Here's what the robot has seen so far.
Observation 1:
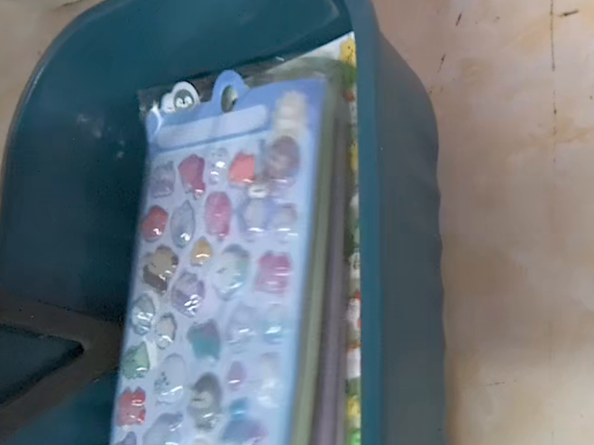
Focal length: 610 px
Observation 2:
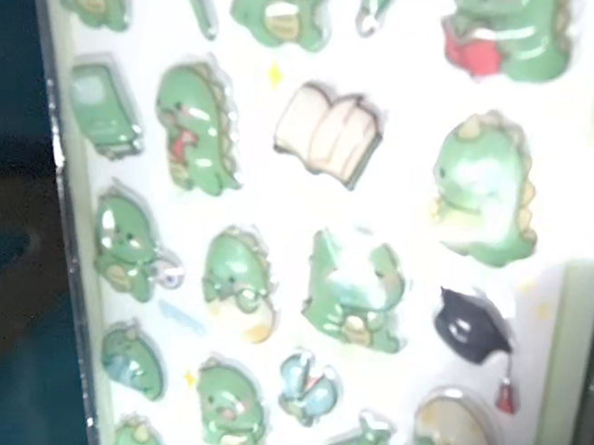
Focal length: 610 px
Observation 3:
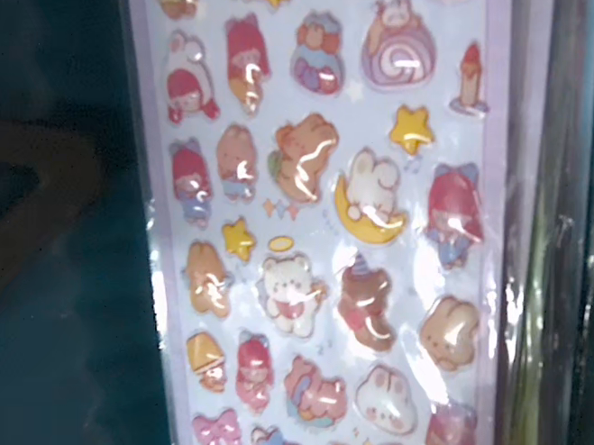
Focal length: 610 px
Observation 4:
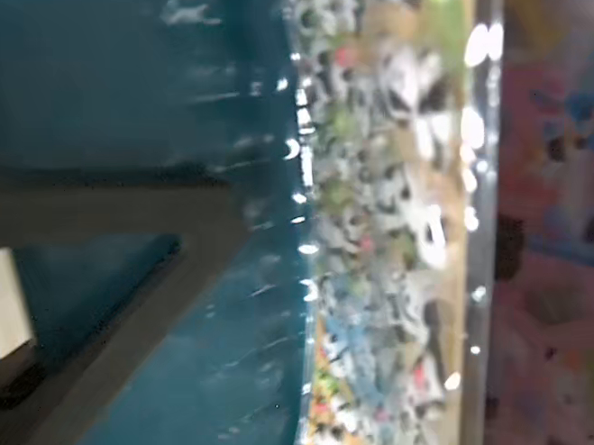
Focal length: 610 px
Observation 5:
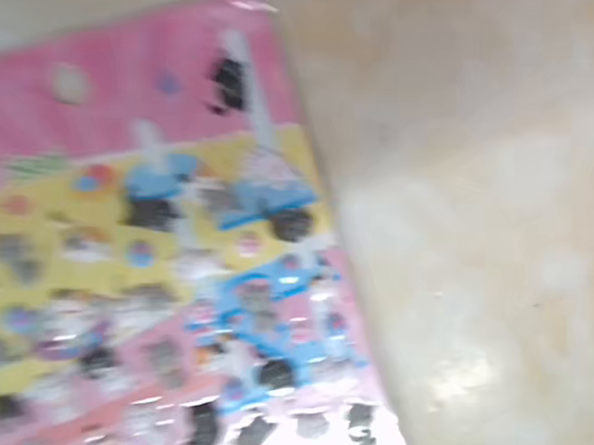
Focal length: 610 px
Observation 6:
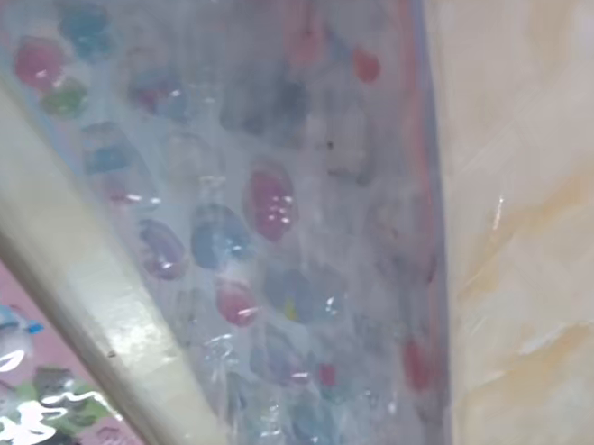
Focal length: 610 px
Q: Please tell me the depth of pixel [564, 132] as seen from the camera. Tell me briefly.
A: Around 15.3 centimetres.
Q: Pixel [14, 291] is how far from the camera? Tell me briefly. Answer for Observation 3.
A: Looks like 16.7 centimetres.
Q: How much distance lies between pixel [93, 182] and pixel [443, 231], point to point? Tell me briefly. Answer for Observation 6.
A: About 8.2 centimetres.
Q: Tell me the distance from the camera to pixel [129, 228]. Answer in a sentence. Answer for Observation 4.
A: Pixel [129, 228] sits about 13.5 centimetres away.
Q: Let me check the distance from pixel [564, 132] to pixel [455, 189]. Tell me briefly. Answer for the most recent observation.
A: Just about 3.4 centimetres.
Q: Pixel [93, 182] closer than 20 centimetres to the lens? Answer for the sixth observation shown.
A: Yes
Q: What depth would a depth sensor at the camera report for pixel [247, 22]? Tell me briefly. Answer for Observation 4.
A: 15.1 centimetres.
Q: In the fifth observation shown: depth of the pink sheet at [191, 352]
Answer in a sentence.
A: I'd estimate 17.0 centimetres.
